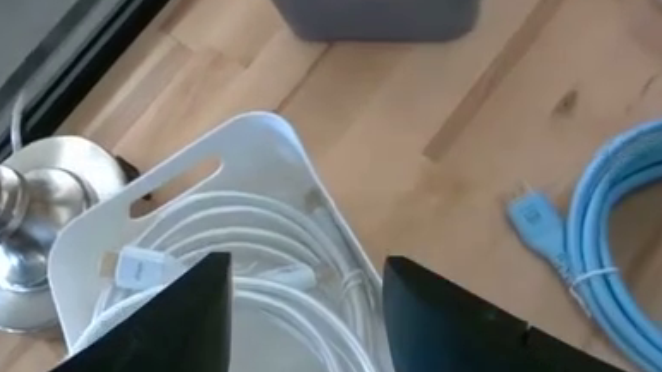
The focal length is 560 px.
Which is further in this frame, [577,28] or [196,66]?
[196,66]

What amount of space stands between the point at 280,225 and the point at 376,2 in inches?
5.44

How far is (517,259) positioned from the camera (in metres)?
0.30

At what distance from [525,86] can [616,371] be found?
0.29 m

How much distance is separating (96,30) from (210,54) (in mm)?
92

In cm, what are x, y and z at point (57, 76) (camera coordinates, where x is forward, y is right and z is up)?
(38.8, -20.3, 8.1)

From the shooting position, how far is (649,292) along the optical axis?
28.3 centimetres

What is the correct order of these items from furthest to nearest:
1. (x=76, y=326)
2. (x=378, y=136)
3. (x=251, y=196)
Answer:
(x=378, y=136) > (x=251, y=196) > (x=76, y=326)

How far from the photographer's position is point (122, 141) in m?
0.37

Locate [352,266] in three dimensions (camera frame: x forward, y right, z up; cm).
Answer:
(26.9, 0.9, -3.8)

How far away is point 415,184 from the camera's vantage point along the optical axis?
32.4 centimetres

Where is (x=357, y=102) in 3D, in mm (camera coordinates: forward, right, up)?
(349, 15, 52)

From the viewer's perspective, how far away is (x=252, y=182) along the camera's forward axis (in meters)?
0.30

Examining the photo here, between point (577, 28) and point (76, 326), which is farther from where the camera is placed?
point (577, 28)

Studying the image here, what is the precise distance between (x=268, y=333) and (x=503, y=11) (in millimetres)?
241

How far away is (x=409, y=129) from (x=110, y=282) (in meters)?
0.19

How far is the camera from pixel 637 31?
1.088 feet

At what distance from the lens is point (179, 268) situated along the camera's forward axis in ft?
0.83

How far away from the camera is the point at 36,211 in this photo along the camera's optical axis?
0.30m

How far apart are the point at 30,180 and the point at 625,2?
36.3 cm

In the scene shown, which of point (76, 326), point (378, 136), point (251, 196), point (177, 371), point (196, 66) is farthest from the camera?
point (196, 66)

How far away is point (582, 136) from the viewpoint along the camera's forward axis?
1.036 ft

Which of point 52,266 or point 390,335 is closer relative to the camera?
point 390,335
